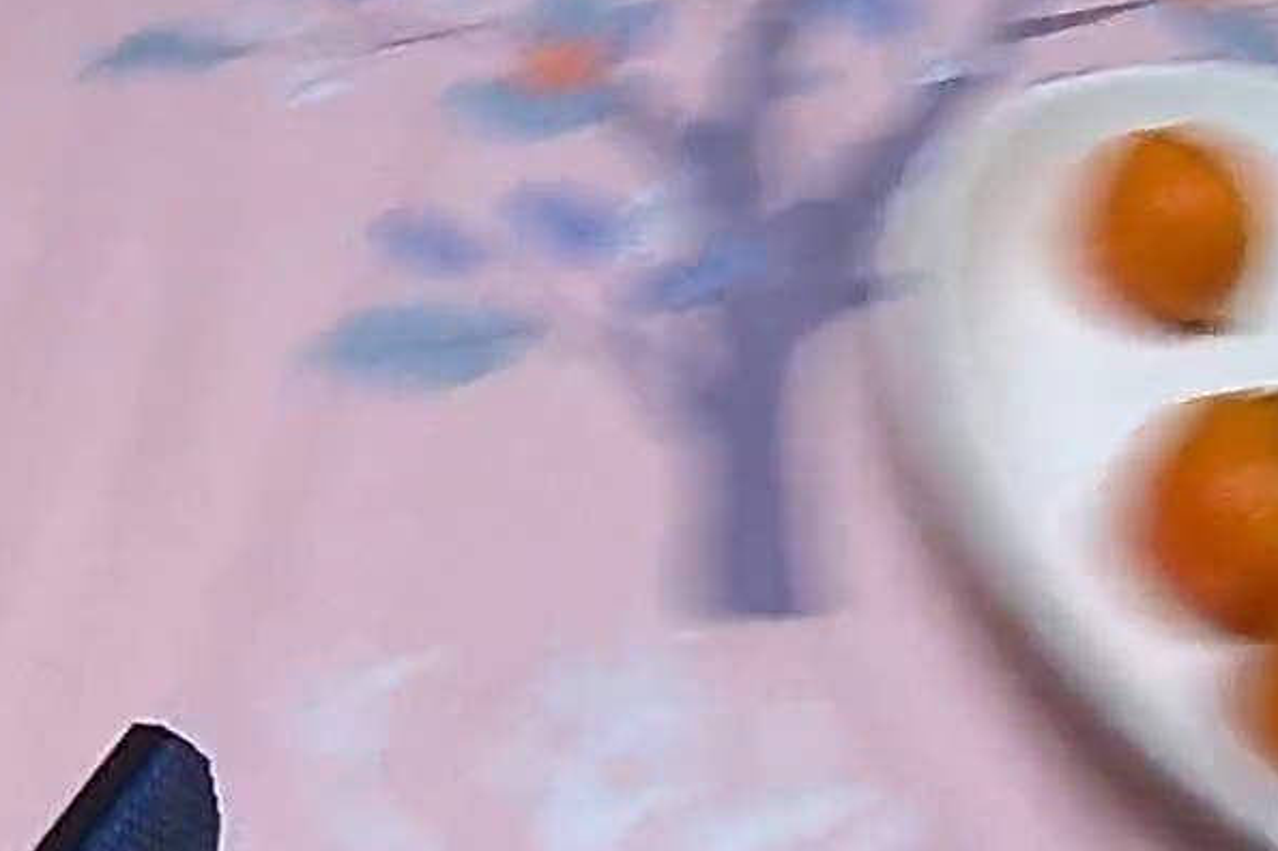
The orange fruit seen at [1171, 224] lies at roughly 11 inches from the camera.
